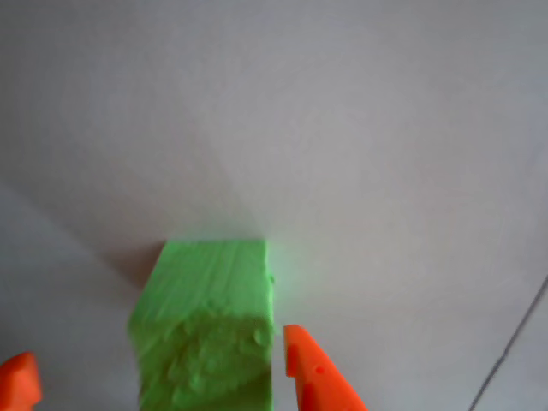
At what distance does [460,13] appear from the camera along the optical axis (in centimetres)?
5.3

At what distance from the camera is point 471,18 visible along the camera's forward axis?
0.175 feet

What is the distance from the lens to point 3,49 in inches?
2.37

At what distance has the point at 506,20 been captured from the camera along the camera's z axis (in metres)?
0.053

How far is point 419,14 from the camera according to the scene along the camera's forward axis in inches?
2.11

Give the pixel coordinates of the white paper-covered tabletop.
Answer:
(368, 145)
